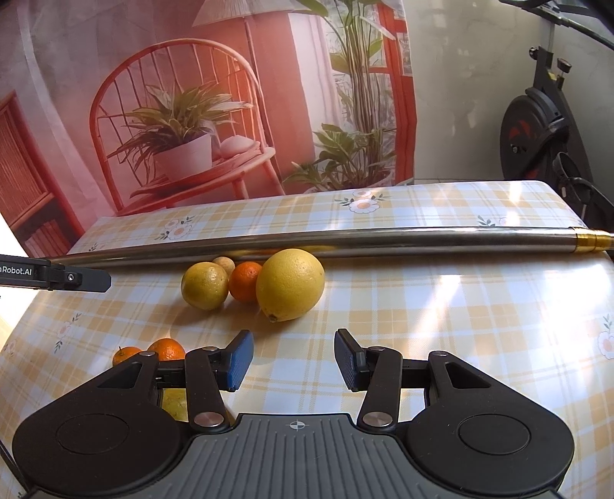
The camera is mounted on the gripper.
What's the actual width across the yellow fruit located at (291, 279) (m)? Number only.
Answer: 0.059
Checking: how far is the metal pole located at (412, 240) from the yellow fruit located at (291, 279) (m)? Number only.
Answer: 0.125
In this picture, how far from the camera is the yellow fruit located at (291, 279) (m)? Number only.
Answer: 0.219
